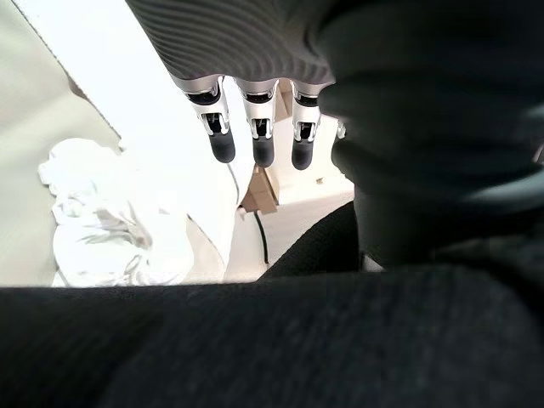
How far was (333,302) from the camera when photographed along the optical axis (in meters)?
0.051

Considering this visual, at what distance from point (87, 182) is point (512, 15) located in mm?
420

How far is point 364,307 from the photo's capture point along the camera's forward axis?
0.048 meters

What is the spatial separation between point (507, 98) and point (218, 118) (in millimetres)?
128

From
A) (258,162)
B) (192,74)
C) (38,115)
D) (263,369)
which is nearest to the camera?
(263,369)

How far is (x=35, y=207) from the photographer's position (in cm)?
29.9

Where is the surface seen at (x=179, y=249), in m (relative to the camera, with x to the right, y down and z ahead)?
(-0.179, 0.049, 0.472)

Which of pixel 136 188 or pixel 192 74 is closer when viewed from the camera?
pixel 192 74

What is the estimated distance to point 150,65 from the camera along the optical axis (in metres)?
0.592

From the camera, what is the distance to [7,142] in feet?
0.930

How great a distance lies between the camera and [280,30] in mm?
64

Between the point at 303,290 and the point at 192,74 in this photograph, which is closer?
the point at 303,290

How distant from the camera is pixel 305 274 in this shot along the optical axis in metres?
0.078

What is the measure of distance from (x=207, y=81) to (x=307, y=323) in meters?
0.097

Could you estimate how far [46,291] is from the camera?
72 mm

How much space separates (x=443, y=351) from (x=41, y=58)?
19.89 inches

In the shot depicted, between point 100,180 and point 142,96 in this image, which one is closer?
point 100,180

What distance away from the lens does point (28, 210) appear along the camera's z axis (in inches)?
11.50

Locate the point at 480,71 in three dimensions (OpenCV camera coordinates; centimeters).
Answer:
(3.2, -2.4, 4.3)

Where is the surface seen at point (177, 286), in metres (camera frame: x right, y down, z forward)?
(-0.028, 0.018, 0.074)

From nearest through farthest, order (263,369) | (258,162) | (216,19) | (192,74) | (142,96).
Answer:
(263,369), (216,19), (192,74), (258,162), (142,96)

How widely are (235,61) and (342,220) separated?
0.060 m

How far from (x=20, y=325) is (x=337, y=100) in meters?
0.088
